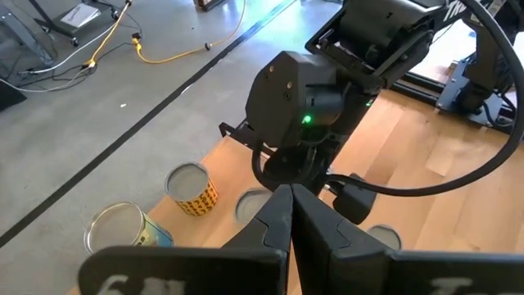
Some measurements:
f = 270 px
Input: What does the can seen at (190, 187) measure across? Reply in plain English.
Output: I'd put it at 8.3 centimeters.
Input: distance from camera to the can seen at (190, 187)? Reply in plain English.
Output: 38.3 centimeters.
